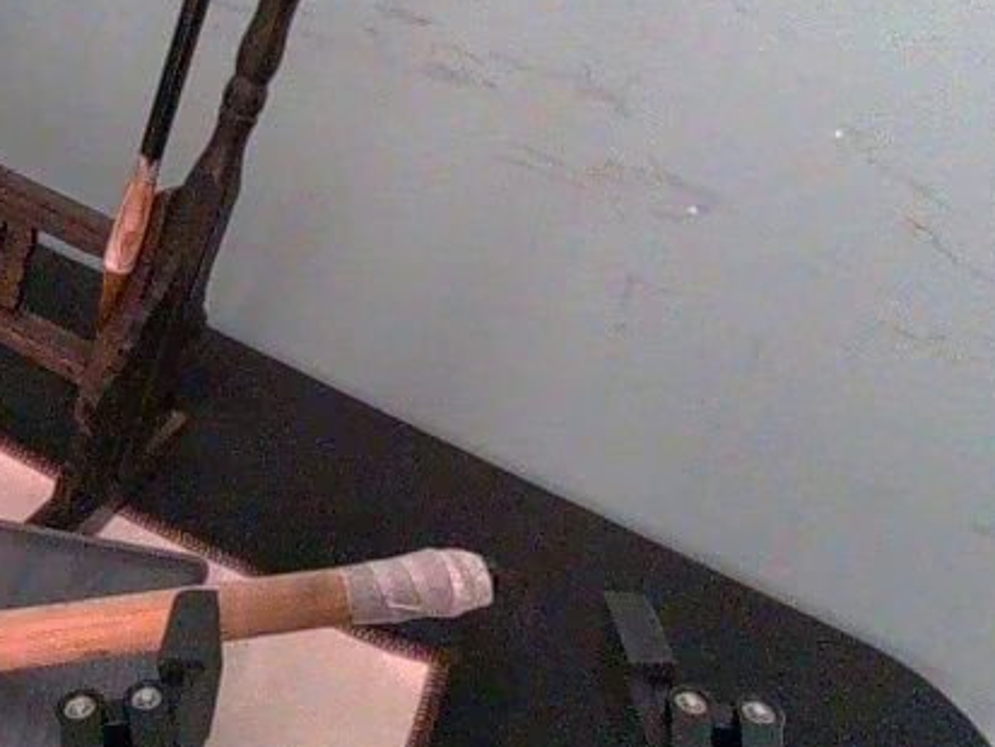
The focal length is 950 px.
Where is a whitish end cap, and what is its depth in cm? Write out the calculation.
Location: (430, 584)
Opposite edges: (347, 593), (491, 577)
Apparent size = sqrt((491 - 347)**2 + (593 - 577)**2) = 145 px
Actual size ~ 3.5 cm
Distance from the camera = focal length * actual size / apparent size = 950 * 3.5 / 145 = 22.9 cm
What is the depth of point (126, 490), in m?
0.34
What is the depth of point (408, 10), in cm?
41.4
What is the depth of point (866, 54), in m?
0.37
